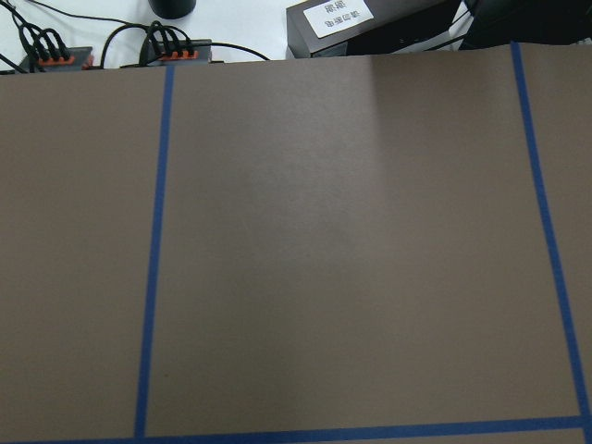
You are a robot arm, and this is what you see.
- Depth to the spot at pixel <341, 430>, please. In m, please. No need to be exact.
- Roughly 0.38 meters from the viewpoint.
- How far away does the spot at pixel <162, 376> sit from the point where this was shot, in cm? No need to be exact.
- Around 40 centimeters.
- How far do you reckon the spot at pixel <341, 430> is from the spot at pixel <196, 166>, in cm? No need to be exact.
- Close to 30 centimeters.
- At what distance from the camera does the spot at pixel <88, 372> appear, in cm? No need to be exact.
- 40 centimeters or so.
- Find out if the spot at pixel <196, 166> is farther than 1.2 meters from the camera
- No
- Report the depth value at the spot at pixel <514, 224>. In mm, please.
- The spot at pixel <514, 224> sits about 434 millimeters away.
